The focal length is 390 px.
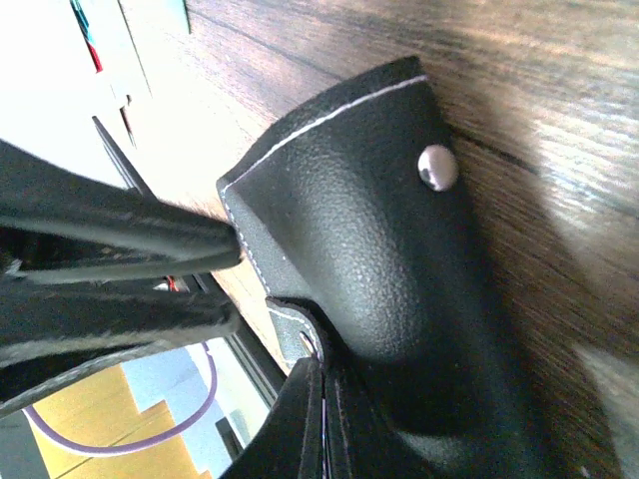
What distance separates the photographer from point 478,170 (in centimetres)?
6.0

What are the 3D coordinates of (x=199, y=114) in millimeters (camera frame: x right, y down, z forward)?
(-49, -52, 161)

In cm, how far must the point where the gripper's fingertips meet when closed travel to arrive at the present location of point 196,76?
11.8

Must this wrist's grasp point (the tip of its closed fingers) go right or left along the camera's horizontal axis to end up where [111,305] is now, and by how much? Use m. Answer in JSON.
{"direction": "left", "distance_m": 0.037}

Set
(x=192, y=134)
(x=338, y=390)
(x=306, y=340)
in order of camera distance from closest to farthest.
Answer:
(x=338, y=390), (x=306, y=340), (x=192, y=134)

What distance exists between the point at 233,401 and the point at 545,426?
0.531 meters

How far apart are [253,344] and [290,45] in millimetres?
226

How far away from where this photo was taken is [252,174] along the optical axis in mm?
84

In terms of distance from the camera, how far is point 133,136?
32.7cm

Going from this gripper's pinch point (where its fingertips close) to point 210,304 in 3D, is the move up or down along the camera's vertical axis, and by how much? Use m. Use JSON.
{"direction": "up", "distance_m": 0.022}

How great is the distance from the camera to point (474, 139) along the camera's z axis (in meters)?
0.059

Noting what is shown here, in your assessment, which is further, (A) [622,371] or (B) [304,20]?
(B) [304,20]

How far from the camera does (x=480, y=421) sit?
0.198 ft

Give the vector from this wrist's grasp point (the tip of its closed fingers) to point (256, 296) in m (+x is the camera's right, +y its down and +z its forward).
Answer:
(-0.034, -0.004, 0.109)

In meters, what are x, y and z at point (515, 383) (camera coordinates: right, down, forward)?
(0.031, 0.023, 0.060)

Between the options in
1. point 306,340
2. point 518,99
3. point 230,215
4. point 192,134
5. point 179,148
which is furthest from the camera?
point 179,148

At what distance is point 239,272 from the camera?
214 mm

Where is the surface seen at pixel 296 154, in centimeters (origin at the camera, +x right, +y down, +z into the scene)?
(-0.4, -1.4, 6.4)

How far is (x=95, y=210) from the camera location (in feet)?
0.227

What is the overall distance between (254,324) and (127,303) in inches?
6.77

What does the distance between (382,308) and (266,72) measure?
0.072 m

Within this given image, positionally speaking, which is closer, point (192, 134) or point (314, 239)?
point (314, 239)

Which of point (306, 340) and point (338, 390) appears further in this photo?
point (306, 340)

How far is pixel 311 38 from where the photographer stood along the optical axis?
8.1 cm

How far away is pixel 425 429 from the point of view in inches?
2.61

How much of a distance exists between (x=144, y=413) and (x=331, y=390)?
3.936m

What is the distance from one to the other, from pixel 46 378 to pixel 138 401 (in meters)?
3.943
